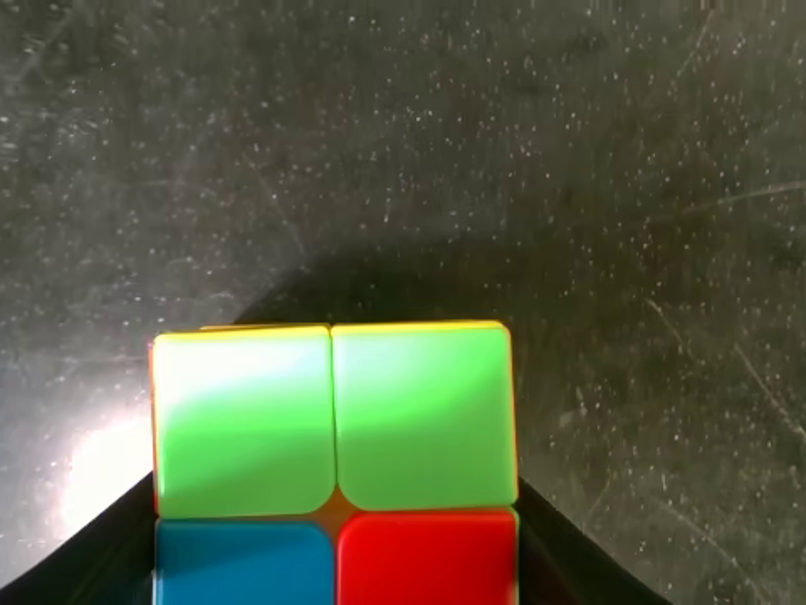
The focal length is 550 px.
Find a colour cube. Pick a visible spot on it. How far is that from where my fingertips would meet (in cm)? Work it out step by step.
Where the fingertips would meet: pixel (339, 477), depth ≈ 9.9 cm
Colour cube: pixel (334, 427), depth ≈ 7.8 cm
Ahead = object depth − fingertip depth = 7.8 − 9.9 = -2.1 cm
Right of the fingertips ≈ -0.1 cm
Down from the fingertips ≈ -1.4 cm
Total distance = √(ahead² + right² + down²) = √((-2.1)² + (-0.1)² + (-1.4)²) = 2.5 cm
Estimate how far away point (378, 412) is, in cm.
7.8
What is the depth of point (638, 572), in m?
0.13
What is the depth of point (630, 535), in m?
0.13
